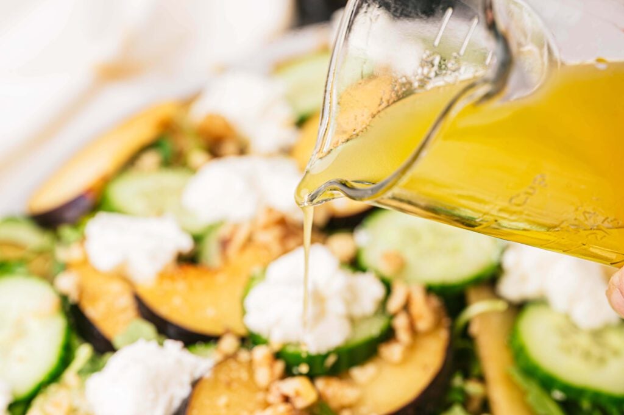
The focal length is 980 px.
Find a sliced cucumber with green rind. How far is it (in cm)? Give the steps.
Location: (336, 356)
Edge pixels: (249, 337), (386, 339)
Size in pixels = sqrt((386 - 249)^2 + (339 - 337)^2) = 137 px
Actual size ≈ 3.6 cm
Depth = focal length * actual size / size in pixels = 980 * 3.6 / 137 = 25.8 cm
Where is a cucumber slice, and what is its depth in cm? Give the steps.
Location: (426, 251)
Edge pixels: (356, 235), (498, 266)
Size in pixels = sqrt((498 - 356)^2 + (266 - 235)^2) = 145 px
Actual size ≈ 4.2 cm
Depth = focal length * actual size / size in pixels = 980 * 4.2 / 145 = 28.4 cm
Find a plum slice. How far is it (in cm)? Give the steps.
Location: (97, 167)
Edge pixels: (34, 218), (177, 102)
Size in pixels = sqrt((177 - 34)^2 + (218 - 102)^2) = 184 px
Actual size ≈ 6.0 cm
Depth = focal length * actual size / size in pixels = 980 * 6.0 / 184 = 32.0 cm
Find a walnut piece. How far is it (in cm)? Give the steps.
Location: (423, 309)
Edge pixels: (417, 285), (429, 331)
Size in pixels = sqrt((429 - 417)^2 + (331 - 285)^2) = 48 px
Actual size ≈ 1.3 cm
Depth = focal length * actual size / size in pixels = 980 * 1.3 / 48 = 26.5 cm
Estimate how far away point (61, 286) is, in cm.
27.9
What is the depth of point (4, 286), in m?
0.278
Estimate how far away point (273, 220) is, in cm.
29.4
